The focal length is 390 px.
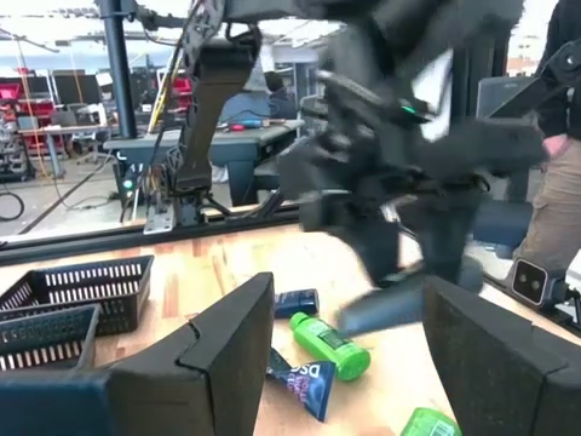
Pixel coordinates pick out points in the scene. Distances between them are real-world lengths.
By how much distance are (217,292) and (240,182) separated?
0.546 m

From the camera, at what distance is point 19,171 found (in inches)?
153.66

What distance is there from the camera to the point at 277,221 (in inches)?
32.17

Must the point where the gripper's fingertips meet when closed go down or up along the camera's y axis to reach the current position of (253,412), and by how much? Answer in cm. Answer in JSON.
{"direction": "down", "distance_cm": 2.3}

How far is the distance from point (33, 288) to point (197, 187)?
318 millimetres

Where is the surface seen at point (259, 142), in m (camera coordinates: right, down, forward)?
(-0.081, -0.204, 1.067)

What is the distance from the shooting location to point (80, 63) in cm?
379.5

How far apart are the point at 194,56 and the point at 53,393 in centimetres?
56.1

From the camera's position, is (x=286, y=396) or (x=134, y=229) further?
(x=134, y=229)

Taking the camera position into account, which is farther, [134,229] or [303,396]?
[134,229]

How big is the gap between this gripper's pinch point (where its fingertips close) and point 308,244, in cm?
61.6

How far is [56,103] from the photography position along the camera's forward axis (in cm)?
381.4

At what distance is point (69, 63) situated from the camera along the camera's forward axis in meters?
3.772

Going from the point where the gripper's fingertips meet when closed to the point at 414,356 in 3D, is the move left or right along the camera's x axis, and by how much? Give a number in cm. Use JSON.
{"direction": "right", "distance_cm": 11.1}

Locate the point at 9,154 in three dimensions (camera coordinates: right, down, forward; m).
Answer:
(-2.661, -0.602, 3.839)

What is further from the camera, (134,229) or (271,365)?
(134,229)

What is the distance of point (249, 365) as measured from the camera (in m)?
0.081

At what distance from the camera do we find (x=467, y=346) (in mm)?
78

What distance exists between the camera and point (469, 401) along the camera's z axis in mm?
78

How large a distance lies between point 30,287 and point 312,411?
429 millimetres

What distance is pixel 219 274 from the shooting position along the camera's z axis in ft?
2.040

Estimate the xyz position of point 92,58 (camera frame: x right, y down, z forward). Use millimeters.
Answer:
(-1868, -1508, 3807)

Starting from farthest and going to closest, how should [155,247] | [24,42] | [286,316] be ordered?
[24,42] > [155,247] > [286,316]

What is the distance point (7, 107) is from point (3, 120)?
13.2cm

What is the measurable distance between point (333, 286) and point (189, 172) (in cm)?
33.5

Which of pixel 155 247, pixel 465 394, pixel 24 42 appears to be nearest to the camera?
pixel 465 394

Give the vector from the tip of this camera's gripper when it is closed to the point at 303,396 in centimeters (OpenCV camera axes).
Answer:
(-0.5, 12.8, 21.4)
